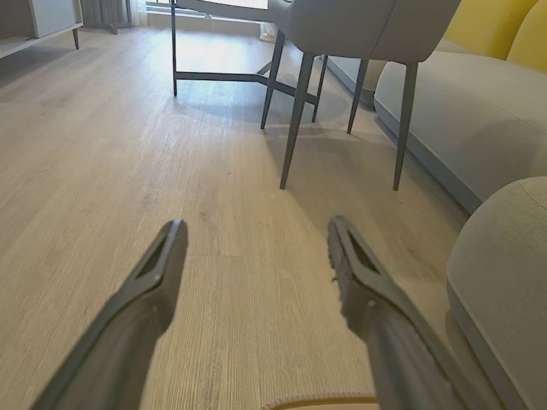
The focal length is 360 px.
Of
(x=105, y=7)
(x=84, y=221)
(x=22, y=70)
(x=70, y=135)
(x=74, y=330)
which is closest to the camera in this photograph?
(x=74, y=330)

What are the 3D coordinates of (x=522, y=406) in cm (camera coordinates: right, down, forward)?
(34.6, 28.1, 50.0)

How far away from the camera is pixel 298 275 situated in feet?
2.62

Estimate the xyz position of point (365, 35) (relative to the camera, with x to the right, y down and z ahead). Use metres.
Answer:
(0.234, -0.431, 0.872)

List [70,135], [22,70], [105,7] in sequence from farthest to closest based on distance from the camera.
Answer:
[105,7], [22,70], [70,135]

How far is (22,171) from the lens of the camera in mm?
1017

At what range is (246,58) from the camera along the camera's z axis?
2.33 m

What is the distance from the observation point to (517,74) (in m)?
1.16

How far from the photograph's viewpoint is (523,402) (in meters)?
0.49

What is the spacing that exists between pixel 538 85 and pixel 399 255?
28.66 inches

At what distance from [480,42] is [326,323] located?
175.7cm

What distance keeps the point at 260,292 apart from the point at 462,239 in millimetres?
400

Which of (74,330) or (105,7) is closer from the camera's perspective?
(74,330)

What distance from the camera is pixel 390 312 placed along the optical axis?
7.6 centimetres

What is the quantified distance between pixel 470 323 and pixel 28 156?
126.2 centimetres

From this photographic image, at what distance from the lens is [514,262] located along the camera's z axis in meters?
0.53

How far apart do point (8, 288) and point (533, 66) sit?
2.00m

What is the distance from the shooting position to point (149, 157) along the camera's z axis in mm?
1165

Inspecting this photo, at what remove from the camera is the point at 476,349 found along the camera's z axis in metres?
0.61

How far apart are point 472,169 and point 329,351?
674 millimetres

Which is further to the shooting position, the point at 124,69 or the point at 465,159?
the point at 124,69

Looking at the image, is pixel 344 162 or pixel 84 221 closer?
pixel 84 221

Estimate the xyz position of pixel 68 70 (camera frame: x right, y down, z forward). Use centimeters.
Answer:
(-111.8, -73.4, 183.9)
